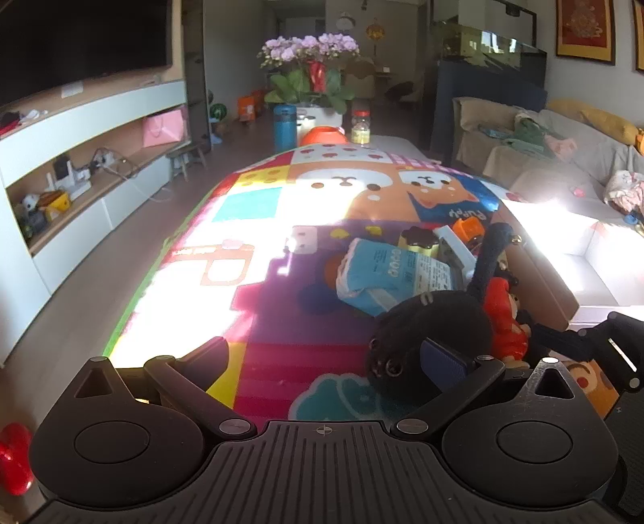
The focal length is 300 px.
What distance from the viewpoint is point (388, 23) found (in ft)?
13.76

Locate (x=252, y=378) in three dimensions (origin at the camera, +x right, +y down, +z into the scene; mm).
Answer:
(-51, 83, 206)

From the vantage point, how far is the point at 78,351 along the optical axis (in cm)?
78.3

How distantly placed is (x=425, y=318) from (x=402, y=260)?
0.10 meters

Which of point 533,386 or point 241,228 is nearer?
point 533,386

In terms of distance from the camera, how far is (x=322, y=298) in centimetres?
28.0

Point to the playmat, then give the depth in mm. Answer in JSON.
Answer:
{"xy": [281, 354], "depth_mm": 227}

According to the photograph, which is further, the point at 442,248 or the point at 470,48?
the point at 470,48

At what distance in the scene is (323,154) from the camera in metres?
0.58

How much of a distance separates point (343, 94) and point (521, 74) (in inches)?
72.18

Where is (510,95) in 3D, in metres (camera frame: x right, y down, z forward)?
(1.404, -1.275, 1.663)

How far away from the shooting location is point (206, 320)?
0.26 meters

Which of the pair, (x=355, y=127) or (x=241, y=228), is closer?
(x=241, y=228)

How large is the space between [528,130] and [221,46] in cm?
358.1

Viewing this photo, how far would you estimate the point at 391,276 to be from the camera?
244 millimetres

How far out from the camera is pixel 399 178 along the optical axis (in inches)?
19.30

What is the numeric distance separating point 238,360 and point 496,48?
2738 mm

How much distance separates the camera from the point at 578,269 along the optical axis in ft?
1.01
